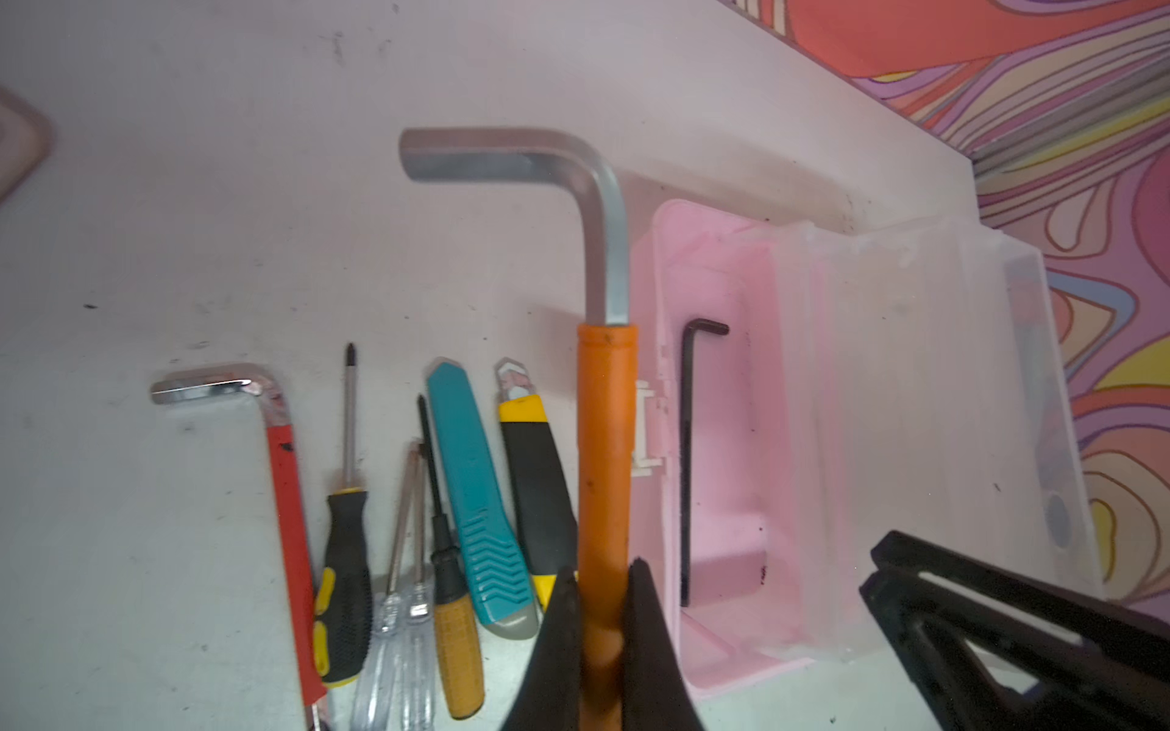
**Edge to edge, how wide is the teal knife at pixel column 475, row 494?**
2.9 centimetres

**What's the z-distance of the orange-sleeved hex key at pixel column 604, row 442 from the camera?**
Approximately 7.7 centimetres.

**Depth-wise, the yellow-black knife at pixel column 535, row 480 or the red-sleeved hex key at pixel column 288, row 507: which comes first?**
The red-sleeved hex key is nearer.

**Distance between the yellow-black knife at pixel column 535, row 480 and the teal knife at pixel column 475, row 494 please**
My estimate is 3.7 centimetres.

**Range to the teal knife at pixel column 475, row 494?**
Approximately 23.9 centimetres.

